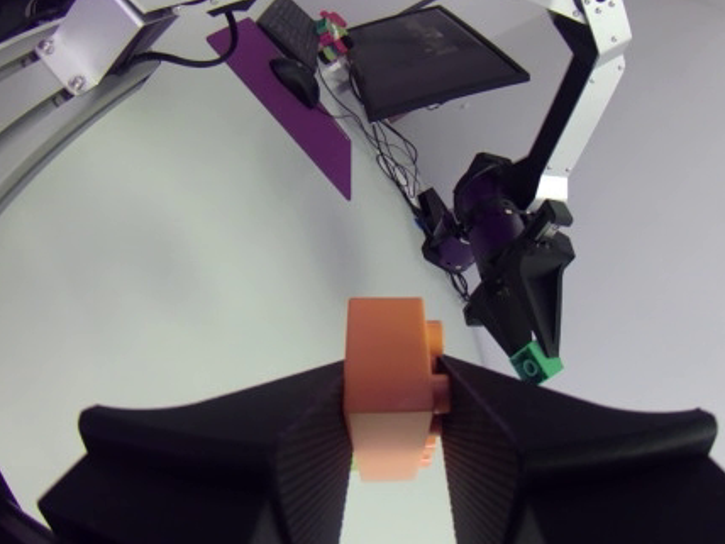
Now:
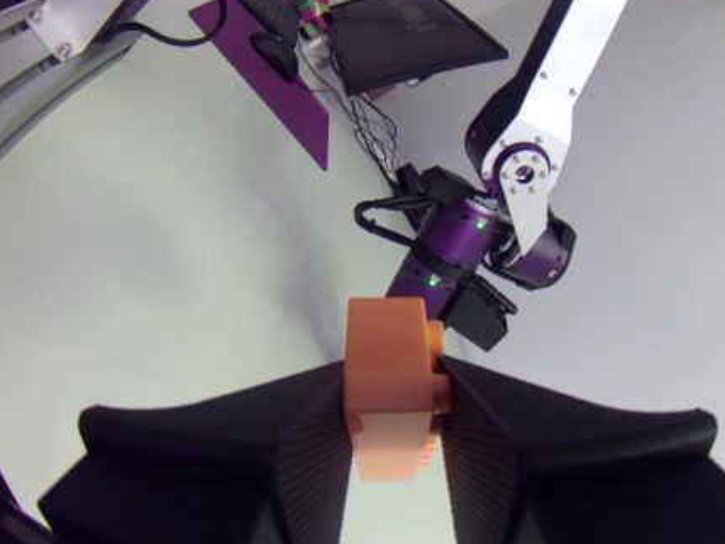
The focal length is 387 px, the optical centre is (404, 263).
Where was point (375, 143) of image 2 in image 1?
[397, 168]
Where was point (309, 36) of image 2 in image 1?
[328, 60]
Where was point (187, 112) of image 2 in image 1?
[208, 143]
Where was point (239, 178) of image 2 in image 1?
[262, 210]
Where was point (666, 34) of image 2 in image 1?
[682, 49]
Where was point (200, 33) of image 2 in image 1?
[216, 55]
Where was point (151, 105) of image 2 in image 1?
[171, 137]
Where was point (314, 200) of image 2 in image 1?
[334, 225]
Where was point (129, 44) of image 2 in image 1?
[147, 74]
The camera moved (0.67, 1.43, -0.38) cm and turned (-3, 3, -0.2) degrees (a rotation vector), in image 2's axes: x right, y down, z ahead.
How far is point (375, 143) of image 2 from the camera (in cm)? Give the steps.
In image 1: (397, 168)
Lens distortion: small
Corrected for the turn = (397, 168) rotated by (3, -3, 0.2) degrees = (377, 146)
Shift in y = 146 - 143 = 3 px, too small to triangulate
Estimated depth ≈ 106.2 cm
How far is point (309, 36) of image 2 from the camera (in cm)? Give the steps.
In image 1: (328, 60)
Lens distortion: too large to triangulate
Estimated depth ≈ 86.6 cm
